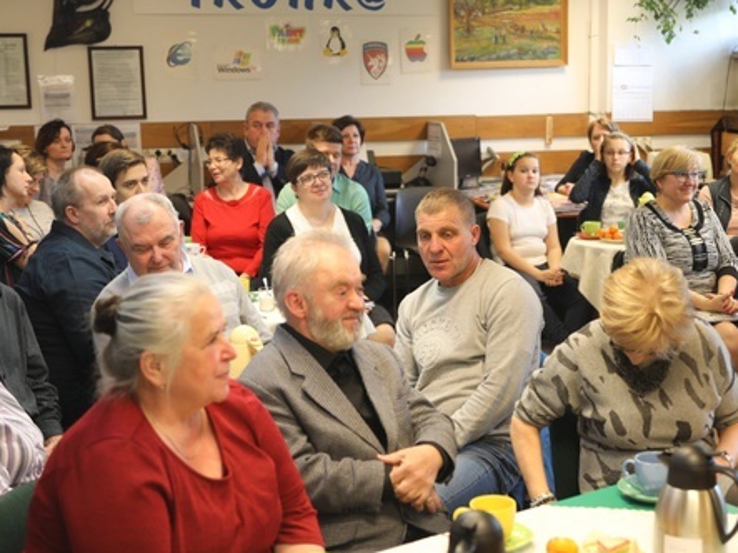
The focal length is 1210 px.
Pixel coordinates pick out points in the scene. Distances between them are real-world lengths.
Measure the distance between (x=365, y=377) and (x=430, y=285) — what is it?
822 millimetres

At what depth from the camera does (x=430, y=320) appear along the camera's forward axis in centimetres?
359

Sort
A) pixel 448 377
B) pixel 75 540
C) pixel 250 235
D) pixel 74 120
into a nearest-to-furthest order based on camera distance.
pixel 75 540 → pixel 448 377 → pixel 250 235 → pixel 74 120

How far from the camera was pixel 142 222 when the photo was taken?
12.3 feet

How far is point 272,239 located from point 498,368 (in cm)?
207

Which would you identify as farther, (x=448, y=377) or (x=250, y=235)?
(x=250, y=235)

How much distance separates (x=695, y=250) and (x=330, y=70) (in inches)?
176

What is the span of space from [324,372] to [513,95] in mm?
6955

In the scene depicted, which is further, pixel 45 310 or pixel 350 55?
pixel 350 55

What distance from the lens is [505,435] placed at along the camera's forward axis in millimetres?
3399

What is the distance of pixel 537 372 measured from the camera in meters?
3.10

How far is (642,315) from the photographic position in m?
2.83

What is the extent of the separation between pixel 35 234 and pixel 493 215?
2449mm

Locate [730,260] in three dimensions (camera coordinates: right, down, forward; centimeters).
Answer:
(160, -7, 526)

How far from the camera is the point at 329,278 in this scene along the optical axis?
2.80 meters

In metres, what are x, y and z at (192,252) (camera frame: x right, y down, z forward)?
(-0.67, -0.09, 4.67)

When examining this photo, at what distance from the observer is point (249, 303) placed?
4323mm

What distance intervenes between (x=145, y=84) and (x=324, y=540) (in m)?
6.51

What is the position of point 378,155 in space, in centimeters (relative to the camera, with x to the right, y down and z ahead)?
(8, -92, 929)

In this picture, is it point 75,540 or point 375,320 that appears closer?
point 75,540

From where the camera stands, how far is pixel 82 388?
4055 millimetres

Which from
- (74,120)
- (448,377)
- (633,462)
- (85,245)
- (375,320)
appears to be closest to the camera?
(633,462)

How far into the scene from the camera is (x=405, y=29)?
9.17 meters
